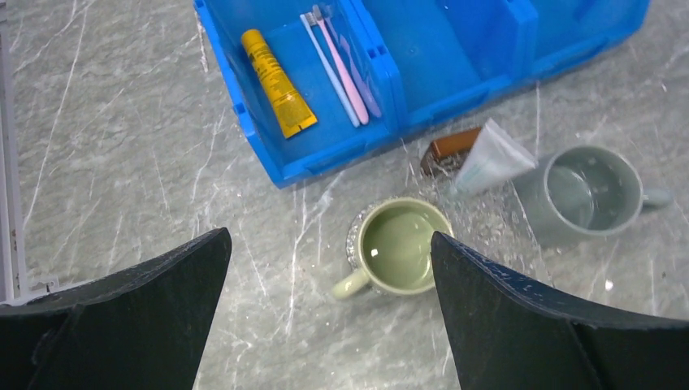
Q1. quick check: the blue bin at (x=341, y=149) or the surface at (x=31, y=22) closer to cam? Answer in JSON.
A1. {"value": "blue bin at (x=341, y=149)"}

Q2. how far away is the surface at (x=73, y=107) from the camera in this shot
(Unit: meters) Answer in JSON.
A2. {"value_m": 0.484}

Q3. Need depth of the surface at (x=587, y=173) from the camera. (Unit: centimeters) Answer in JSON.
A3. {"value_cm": 39.4}

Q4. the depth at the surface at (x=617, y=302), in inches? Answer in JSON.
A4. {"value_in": 15.4}

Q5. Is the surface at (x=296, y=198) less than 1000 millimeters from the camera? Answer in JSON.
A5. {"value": true}

